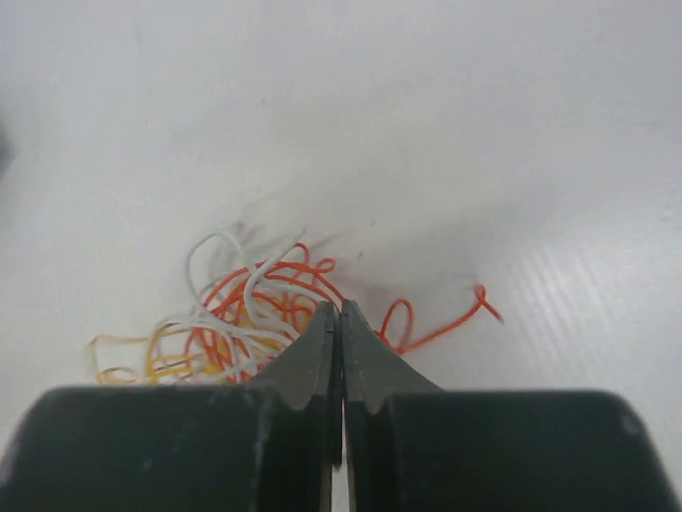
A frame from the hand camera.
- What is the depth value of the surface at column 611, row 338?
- 16.7 centimetres
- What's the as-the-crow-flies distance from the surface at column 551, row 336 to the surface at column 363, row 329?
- 10.2 centimetres
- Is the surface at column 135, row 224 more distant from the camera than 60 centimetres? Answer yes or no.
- No
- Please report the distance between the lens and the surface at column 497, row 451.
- 3.0 centimetres
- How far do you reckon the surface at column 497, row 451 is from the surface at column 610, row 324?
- 16.9 centimetres
